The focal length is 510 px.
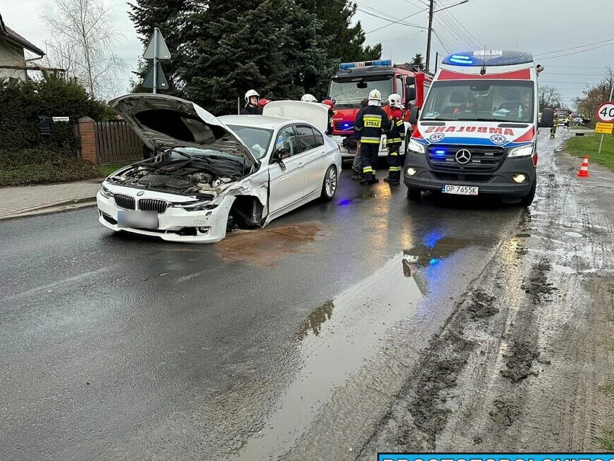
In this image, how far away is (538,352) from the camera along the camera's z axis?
12.5 feet

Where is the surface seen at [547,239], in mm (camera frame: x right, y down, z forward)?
(3350, 121, 7135)

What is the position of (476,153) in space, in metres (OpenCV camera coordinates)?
(2.80, -1.27, 8.43)

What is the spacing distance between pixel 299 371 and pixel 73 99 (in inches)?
480

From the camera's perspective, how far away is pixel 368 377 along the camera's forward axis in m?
3.42

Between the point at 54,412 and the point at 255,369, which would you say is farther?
the point at 255,369

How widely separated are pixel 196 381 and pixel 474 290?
298cm

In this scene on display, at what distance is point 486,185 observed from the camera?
8.44 metres

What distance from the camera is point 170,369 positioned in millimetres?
3492

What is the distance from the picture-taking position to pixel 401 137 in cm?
1260

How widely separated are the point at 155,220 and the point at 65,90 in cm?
877

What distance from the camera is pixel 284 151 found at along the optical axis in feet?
26.3

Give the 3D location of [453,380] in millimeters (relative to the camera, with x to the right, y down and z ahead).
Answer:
(966, 989, 3403)

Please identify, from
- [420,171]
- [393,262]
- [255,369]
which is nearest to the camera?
[255,369]

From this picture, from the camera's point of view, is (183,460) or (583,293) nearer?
(183,460)

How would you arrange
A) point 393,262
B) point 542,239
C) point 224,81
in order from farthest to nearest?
point 224,81
point 542,239
point 393,262

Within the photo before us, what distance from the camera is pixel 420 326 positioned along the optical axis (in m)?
4.23

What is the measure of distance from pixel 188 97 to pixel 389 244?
14.4m

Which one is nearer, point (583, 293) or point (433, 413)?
point (433, 413)

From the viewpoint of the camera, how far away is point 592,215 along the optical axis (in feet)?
28.9

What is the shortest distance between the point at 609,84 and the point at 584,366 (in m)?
80.4

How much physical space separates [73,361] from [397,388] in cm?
223

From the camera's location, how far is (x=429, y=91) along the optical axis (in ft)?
32.2
